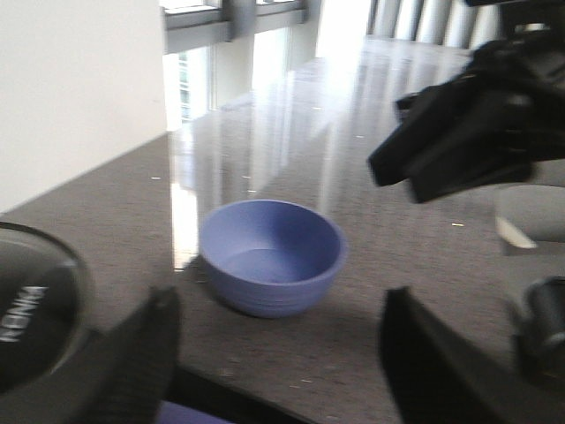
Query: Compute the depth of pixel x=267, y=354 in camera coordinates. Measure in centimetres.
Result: 38.8
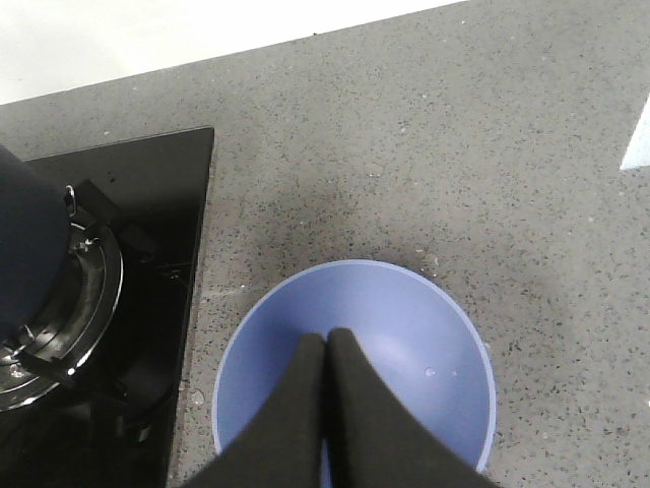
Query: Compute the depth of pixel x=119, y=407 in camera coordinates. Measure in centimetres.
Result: 36.3
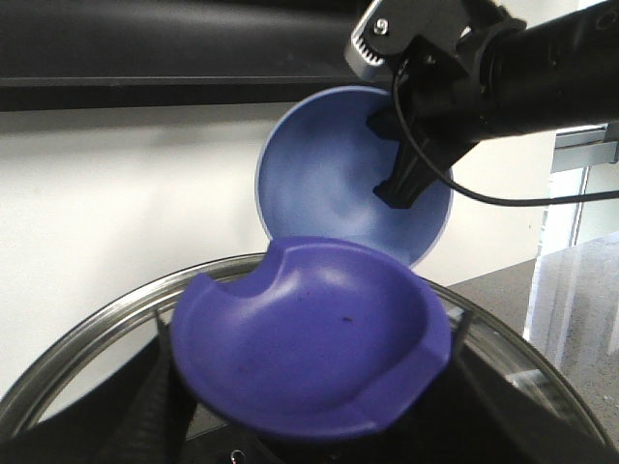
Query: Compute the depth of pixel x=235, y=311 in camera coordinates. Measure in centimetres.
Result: 10.7
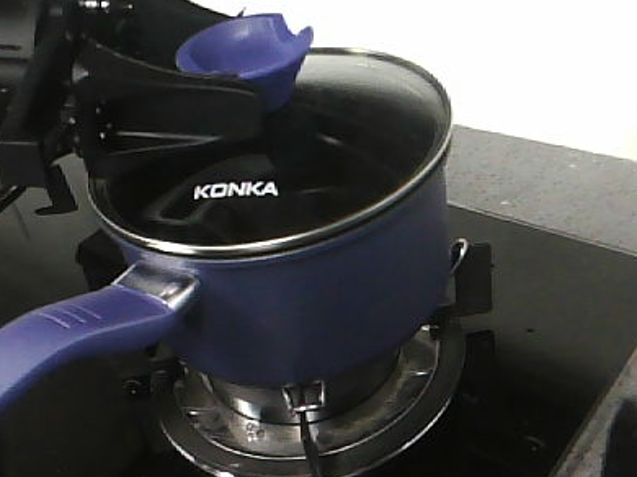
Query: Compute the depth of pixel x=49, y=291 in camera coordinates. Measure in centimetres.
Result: 56.0
